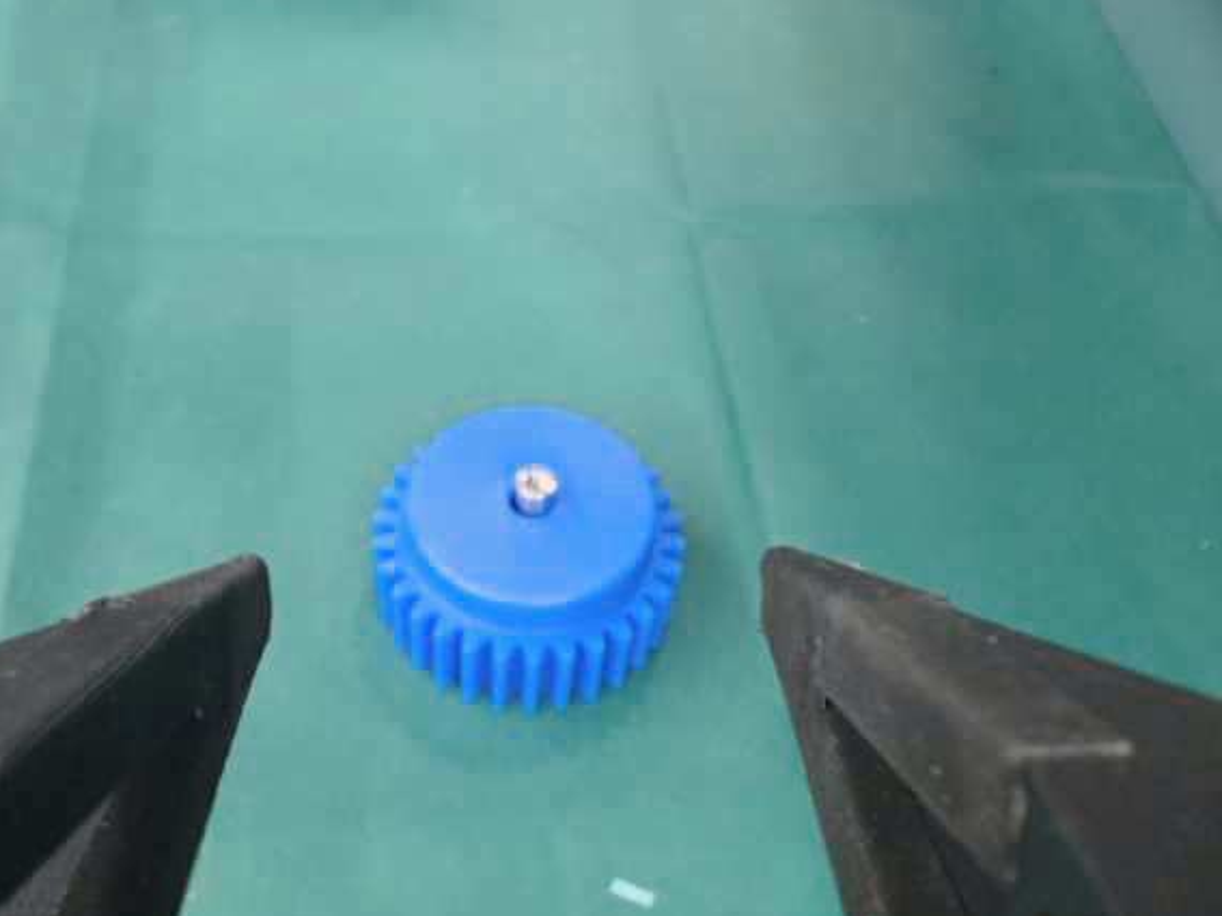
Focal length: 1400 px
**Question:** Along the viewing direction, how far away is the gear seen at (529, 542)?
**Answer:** Seen from the camera, the gear seen at (529, 542) lies at a depth of 388 mm.

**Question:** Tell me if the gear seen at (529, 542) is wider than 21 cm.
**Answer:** Nope.

